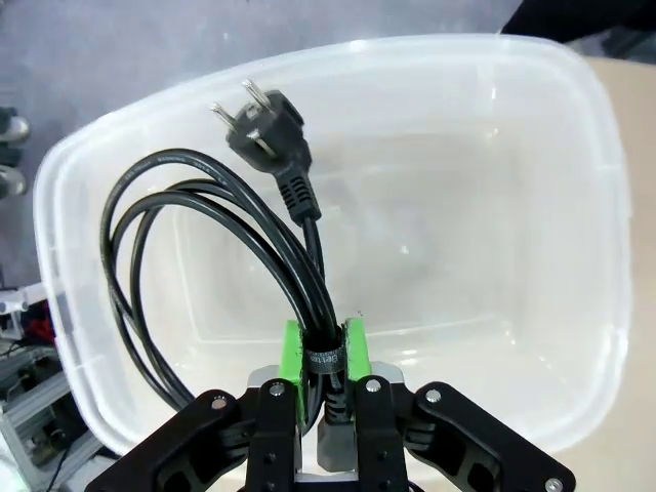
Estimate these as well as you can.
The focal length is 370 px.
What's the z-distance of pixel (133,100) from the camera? 1238 mm
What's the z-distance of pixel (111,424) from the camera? 208 mm
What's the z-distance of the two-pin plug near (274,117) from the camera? 136 mm
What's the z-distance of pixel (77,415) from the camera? 1262 mm
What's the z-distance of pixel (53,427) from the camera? 1282 mm
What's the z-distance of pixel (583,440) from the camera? 267 mm
